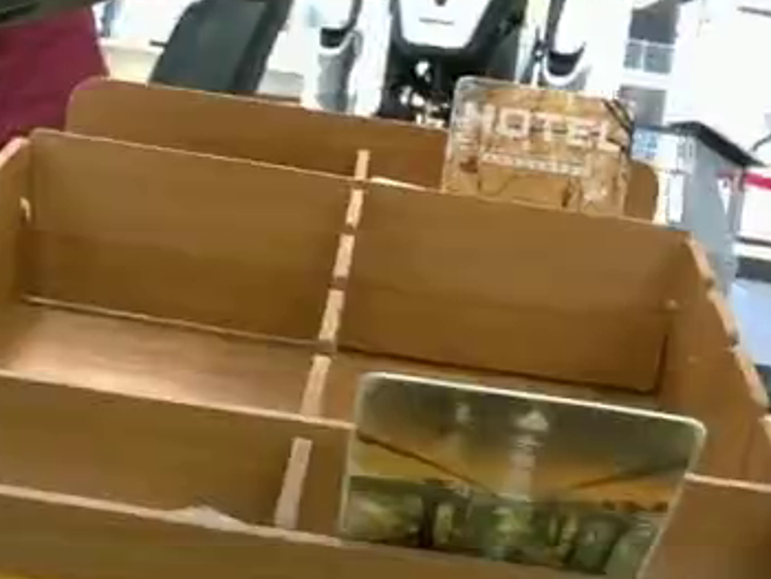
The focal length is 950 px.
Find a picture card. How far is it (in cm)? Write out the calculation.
Pixel: (520, 470)
Edge pixels: (349, 452), (672, 499)
Apparent size = sqrt((672 - 349)^2 + (499 - 452)^2) = 326 px
Real size ≈ 4.5 cm
Distance = focal length * real size / apparent size = 950 * 4.5 / 326 = 13.1 cm
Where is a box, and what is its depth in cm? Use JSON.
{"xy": [124, 230], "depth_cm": 24.1}
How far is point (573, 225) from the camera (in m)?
0.233
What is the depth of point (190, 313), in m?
0.243
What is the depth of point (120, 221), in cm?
24.1
